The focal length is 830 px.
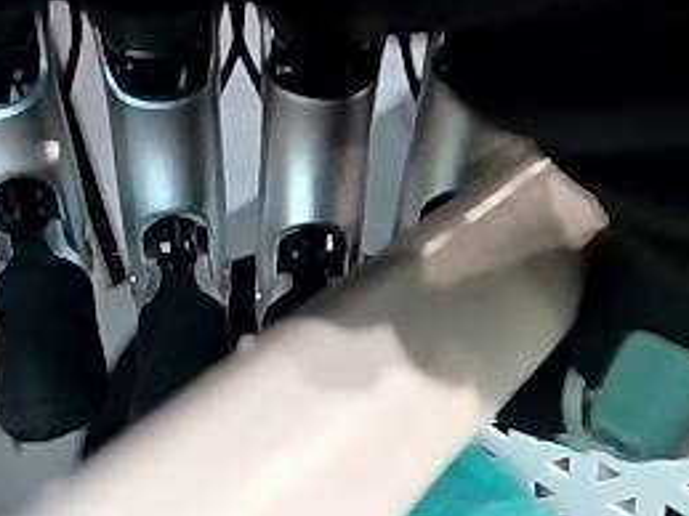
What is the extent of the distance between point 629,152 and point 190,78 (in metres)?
0.074

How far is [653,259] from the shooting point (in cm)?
8.4

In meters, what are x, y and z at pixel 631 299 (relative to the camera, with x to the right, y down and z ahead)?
(0.030, 0.005, 0.091)

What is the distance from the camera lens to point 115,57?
0.123 m

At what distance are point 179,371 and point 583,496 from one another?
11.1 centimetres

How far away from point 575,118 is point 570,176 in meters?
0.010

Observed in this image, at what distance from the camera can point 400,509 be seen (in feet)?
0.249

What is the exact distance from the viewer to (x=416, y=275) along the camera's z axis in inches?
3.41

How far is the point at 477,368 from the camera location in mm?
86

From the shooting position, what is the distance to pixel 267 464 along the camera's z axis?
68 millimetres

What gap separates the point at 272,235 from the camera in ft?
0.447

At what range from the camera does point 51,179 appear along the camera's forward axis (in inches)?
4.62

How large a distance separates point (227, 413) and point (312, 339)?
0.012 m

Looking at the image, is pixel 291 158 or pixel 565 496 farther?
pixel 565 496

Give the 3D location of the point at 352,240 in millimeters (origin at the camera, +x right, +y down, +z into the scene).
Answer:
(1, -2, 136)

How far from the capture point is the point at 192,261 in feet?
0.453

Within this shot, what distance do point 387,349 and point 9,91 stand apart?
6.1 cm

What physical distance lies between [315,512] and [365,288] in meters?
0.024

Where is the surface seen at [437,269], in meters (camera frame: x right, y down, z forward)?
(0.009, 0.002, 0.088)
